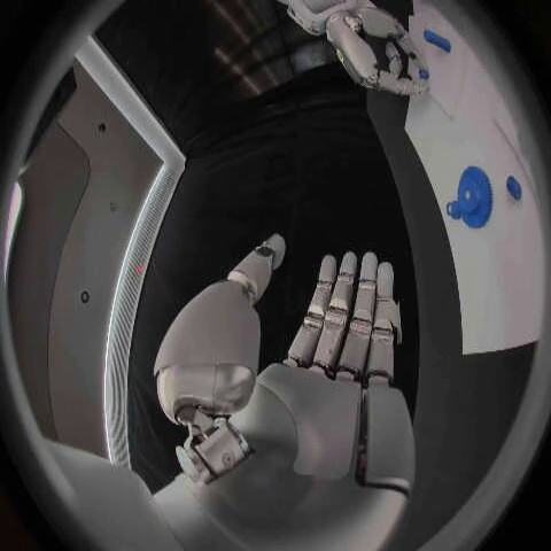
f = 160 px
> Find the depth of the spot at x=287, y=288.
66.5 centimeters.
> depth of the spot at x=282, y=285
67.5 centimeters.
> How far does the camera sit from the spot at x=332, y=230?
66.5 centimeters.
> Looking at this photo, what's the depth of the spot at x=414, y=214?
24.4 centimeters.
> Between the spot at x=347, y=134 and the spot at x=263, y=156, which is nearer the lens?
The spot at x=347, y=134.
